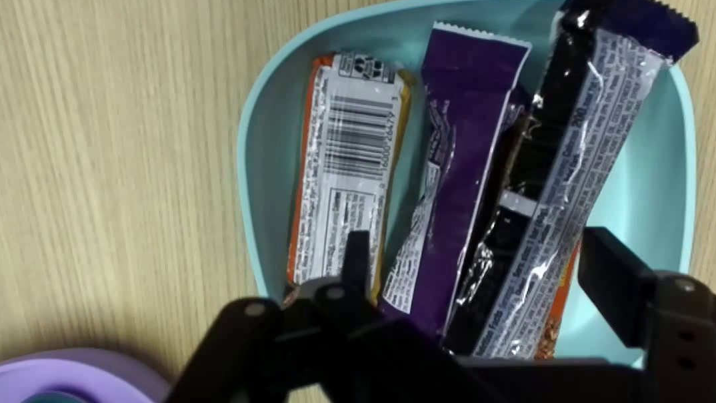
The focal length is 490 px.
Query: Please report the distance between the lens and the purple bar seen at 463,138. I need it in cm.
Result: It's 18 cm away.
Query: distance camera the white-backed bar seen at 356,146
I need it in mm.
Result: Its depth is about 198 mm.
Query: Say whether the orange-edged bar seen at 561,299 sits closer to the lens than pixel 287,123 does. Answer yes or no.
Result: Yes
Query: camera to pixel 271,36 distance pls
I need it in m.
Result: Approximately 0.22 m.
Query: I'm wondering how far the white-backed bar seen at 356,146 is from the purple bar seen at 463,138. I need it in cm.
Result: That's roughly 4 cm.
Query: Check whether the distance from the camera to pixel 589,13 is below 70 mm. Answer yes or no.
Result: No
